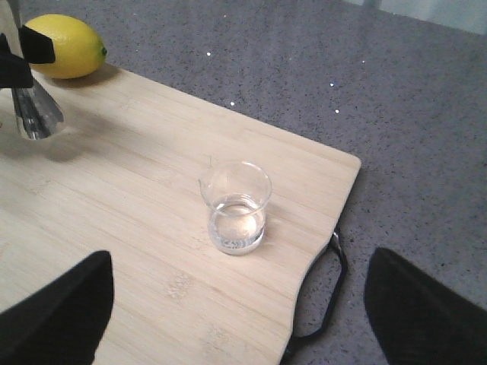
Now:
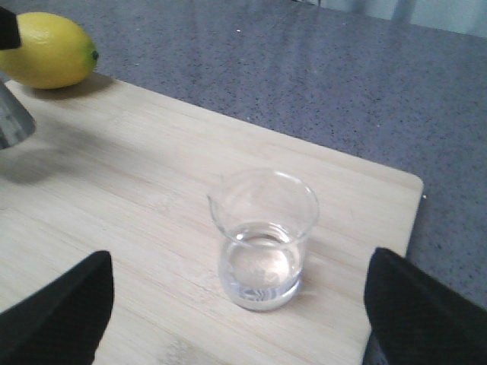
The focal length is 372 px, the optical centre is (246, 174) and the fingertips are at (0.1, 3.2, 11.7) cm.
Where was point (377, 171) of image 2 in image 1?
[328, 153]
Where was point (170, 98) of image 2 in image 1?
[167, 87]
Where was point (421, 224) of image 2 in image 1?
[357, 194]
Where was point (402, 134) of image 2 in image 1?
[355, 118]
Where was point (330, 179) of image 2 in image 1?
[291, 160]
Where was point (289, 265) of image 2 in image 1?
[256, 225]
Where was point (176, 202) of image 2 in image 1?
[176, 177]
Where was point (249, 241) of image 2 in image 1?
[228, 208]
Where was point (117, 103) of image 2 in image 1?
[124, 91]
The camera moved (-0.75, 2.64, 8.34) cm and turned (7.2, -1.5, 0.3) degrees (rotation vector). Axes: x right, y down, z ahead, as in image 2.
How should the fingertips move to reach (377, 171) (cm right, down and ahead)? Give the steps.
In image 1: (328, 153)
Lens distortion: small
Corrected for the turn = (328, 153) rotated by (-7.2, 1.5, -0.3) degrees = (338, 199)
Disparity in x = 338 - 377 = -39 px
Pixels from centre = 338 - 246 = 92 px
Depth = (focal length * move right - pixels from centre * move ahead) / disparity = (372 * (-0.75) - 92 * 8.34) / (-39) = (-279 - 767.28) / (-39) = -1046.28 / (-39) = 26.8 cm
Right of the camera = (x - centre x) * depth / focal length = (377 - 246) * 26.8 / 372 = 9.4 cm
Down from the camera = (y - centre y) * depth / focal length = (171 - 174) * 26.8 / 372 = -0.2 cm
From the fingertips = (right, down, depth) - fingertips = (9.4, -0.2, 26.8) - (0.1, 3.2, 11.7) = (9.3, -3.4, 15.1) cm
If I closed now, would that point be between the fingertips? no
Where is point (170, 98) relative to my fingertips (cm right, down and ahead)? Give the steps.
In image 1: (167, 87)
Lens distortion: small
Corrected for the turn = (167, 87) rotated by (-7.2, 1.5, -0.3) degrees = (178, 136)
Disparity in y = 136 - 98 = 38 px
Pixels from centre = 136 - 174 = -38 px
Depth = (focal length * move down - pixels from centre * move ahead) / disparity = (372 * 2.64 - (-38) * 8.34) / 38 = (982.08 - (-316.92)) / 38 = 1299 / 38 = 34.2 cm
Right of the camera = (x - centre x) * depth / focal length = (170 - 246) * 34.2 / 372 = -7.0 cm
Down from the camera = (y - centre y) * depth / focal length = (98 - 174) * 34.2 / 372 = -7.0 cm
From the fingertips = (right, down, depth) - fingertips = (-7.0, -7.0, 34.2) - (0.1, 3.2, 11.7) = (-7.1, -10.2, 22.5) cm
If I closed now, would that point be between the fingertips? no
